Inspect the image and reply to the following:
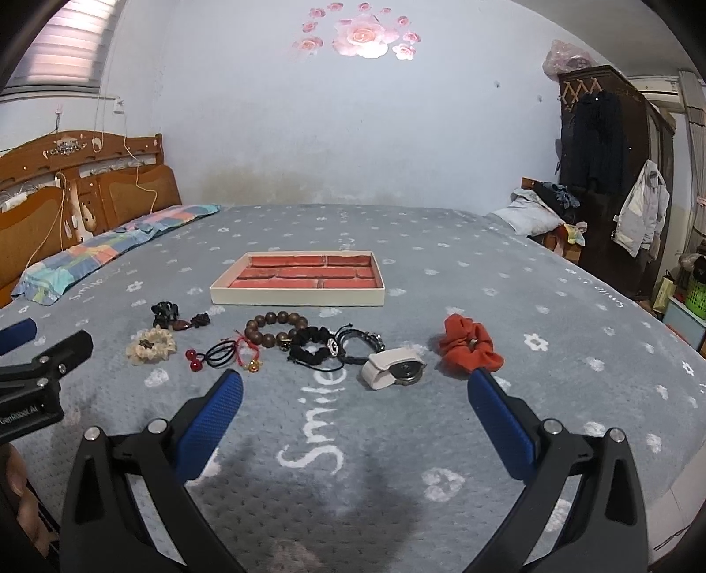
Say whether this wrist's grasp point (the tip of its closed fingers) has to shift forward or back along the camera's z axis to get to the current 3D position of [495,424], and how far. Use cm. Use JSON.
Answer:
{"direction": "back", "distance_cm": 4.8}

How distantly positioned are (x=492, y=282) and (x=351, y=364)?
44.7cm

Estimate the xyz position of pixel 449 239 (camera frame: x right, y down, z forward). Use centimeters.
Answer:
(36.7, -19.0, 98.1)

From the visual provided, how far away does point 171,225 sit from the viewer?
1.091m

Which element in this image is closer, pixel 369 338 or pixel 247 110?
pixel 369 338

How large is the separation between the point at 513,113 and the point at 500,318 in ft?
6.237

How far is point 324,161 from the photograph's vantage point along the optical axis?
1.609 metres

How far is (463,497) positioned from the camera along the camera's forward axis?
0.166m

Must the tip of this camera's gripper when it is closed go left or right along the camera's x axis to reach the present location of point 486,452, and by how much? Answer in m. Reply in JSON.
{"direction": "right", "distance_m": 0.128}

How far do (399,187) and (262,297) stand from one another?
1480 mm

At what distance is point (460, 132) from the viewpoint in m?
1.522

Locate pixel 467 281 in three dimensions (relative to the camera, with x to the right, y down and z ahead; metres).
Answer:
(0.270, -0.019, 0.604)

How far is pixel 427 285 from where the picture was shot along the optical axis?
0.575m

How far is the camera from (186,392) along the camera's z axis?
259mm

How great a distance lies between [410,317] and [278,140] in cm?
159.4

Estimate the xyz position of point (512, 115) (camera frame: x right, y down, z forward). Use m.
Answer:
(1.166, -1.277, 1.436)

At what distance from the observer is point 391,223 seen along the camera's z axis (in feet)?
3.888

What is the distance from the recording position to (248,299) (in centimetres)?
47.4

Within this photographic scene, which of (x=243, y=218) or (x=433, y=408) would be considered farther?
(x=243, y=218)

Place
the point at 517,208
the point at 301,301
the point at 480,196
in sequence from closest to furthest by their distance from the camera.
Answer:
the point at 301,301 < the point at 517,208 < the point at 480,196

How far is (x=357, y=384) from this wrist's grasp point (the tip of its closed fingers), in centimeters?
18.9

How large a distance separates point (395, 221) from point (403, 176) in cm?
62.0

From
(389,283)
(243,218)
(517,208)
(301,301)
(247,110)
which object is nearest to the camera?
(301,301)

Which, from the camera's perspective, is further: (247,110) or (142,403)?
(247,110)

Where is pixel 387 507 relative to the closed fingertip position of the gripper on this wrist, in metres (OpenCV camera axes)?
(0.026, 0.137, 0.034)

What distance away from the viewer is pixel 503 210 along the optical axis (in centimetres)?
162.3

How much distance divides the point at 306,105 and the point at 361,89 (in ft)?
1.193
